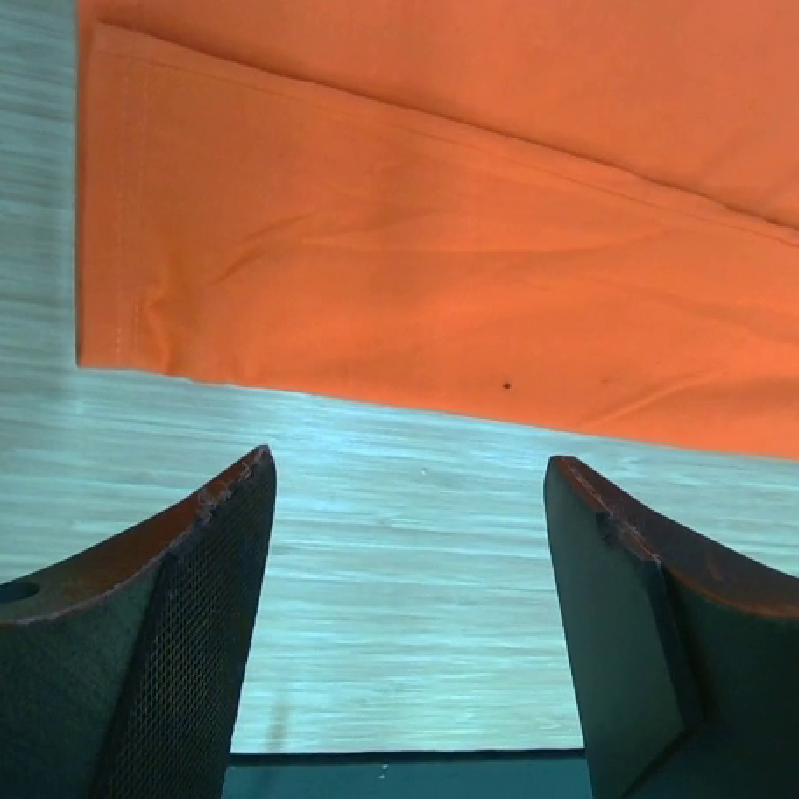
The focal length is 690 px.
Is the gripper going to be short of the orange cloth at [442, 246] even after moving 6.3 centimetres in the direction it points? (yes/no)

yes

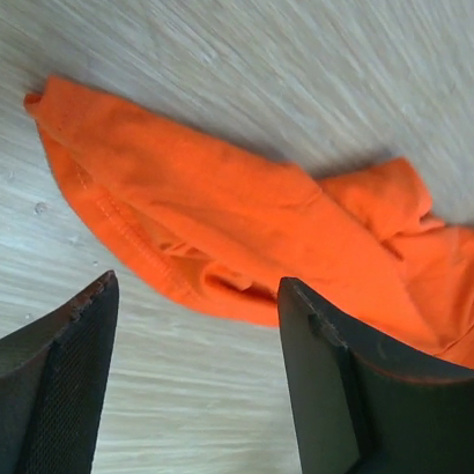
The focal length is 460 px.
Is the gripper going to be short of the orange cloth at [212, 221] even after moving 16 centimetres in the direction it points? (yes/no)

no

